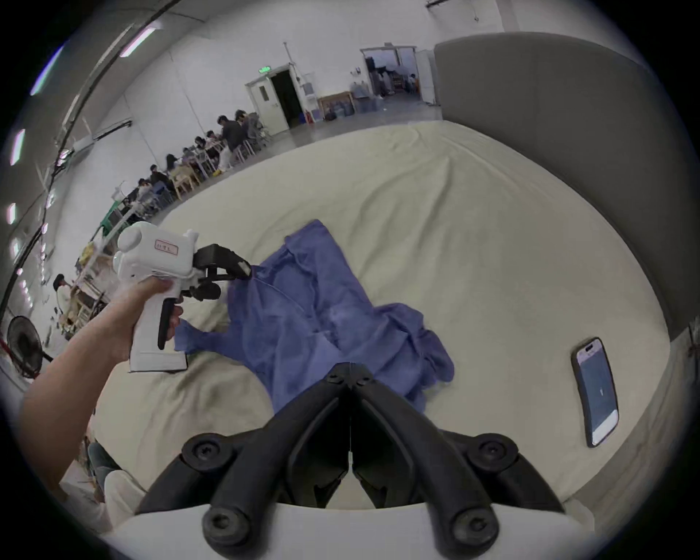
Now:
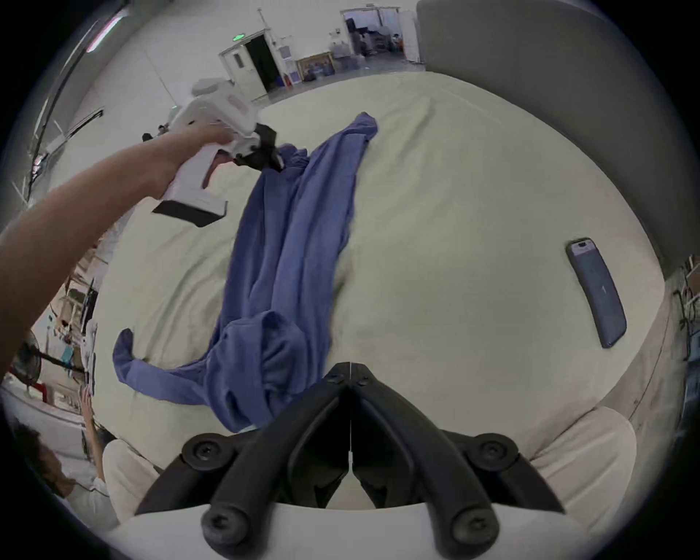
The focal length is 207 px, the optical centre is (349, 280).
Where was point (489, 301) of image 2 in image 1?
[484, 423]
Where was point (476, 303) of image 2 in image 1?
[471, 425]
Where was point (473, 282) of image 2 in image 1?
[472, 406]
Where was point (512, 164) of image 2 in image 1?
[531, 252]
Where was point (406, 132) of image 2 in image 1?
[424, 210]
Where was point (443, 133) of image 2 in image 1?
[463, 212]
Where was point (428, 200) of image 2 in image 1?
[441, 310]
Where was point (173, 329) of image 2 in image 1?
[184, 397]
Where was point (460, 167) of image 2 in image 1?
[478, 262]
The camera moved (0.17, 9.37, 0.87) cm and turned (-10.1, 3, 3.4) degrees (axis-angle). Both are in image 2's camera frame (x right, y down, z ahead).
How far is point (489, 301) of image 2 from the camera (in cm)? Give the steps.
Same point in image 1: (484, 423)
Lens distortion: too large to triangulate
Estimated depth ≈ 18.0 cm
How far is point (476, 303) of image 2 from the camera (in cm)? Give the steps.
Same point in image 1: (471, 425)
Lens distortion: too large to triangulate
Estimated depth ≈ 18.3 cm
